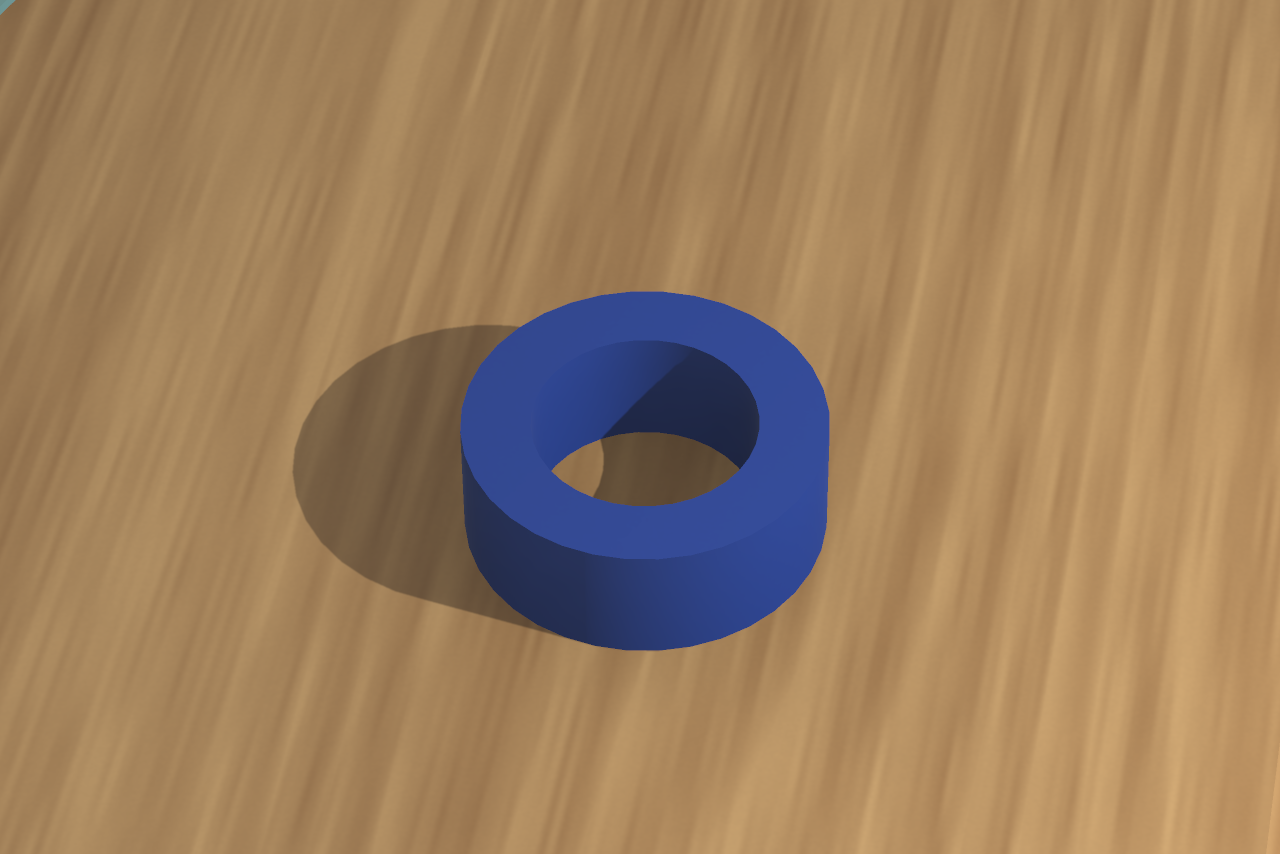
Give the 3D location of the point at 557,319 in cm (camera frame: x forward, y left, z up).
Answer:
(68.1, 1.2, 1.5)

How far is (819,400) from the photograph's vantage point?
2.196 ft

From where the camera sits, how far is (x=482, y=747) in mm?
651

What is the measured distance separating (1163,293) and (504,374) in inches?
4.12

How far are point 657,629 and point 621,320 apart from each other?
48 millimetres

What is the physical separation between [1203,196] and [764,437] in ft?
0.321

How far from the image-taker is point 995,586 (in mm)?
671

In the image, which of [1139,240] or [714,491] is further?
[1139,240]

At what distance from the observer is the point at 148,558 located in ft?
2.216

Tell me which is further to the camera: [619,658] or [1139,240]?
[1139,240]

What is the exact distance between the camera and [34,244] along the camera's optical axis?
71.9 centimetres

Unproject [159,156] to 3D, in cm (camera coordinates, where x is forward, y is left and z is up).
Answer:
(73.2, 7.4, 4.1)

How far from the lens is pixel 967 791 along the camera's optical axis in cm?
64.5

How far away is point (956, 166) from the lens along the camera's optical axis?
2.394 feet

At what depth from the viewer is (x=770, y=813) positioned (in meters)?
0.643

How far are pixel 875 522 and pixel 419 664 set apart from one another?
0.227 ft

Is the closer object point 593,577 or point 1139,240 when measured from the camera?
point 593,577

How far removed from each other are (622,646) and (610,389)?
0.042 metres

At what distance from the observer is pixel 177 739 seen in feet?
2.141

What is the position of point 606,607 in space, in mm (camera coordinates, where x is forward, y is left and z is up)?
(657, 5, -25)
